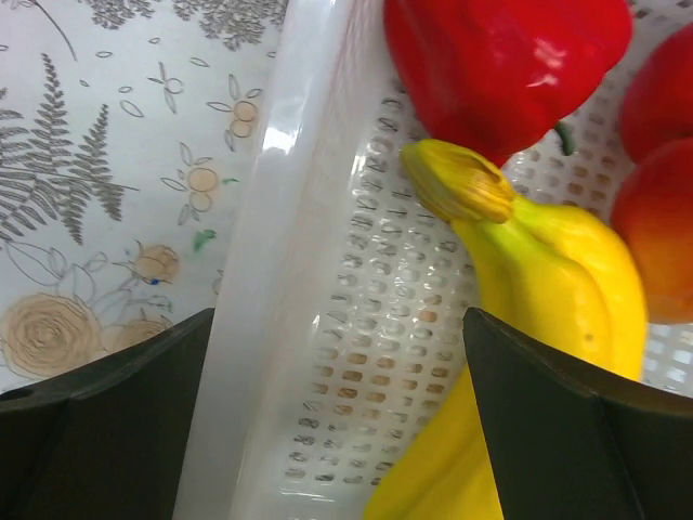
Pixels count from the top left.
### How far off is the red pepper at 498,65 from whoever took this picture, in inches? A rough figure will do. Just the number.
6

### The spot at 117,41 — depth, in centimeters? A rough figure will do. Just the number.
18

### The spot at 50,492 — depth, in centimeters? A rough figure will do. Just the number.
6

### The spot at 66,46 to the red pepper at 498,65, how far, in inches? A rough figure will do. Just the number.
7

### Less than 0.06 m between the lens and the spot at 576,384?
no

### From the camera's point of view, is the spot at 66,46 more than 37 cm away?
no

